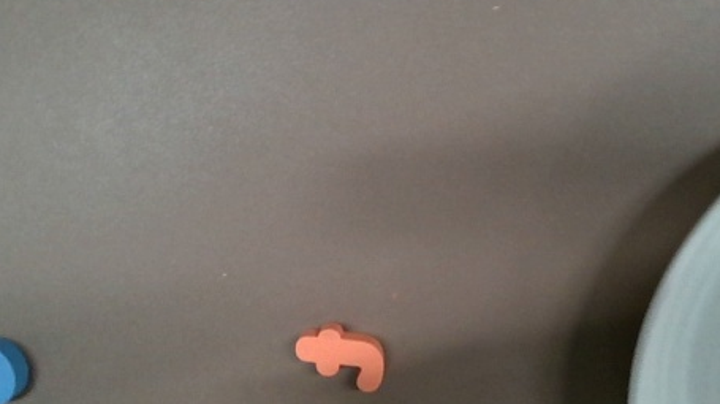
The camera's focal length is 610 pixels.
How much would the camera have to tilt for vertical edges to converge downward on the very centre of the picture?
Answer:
8 deg.
